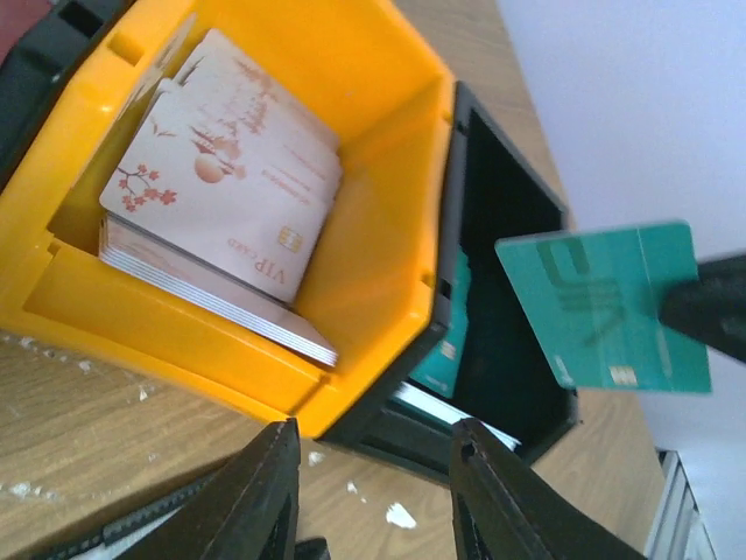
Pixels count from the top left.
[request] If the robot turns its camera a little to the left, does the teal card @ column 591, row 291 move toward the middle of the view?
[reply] no
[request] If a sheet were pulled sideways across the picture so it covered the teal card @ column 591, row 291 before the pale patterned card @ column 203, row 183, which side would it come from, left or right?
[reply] right
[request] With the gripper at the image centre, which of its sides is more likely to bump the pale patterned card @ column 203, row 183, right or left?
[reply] left
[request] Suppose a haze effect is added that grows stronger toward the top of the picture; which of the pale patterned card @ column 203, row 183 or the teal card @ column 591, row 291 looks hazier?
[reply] the pale patterned card
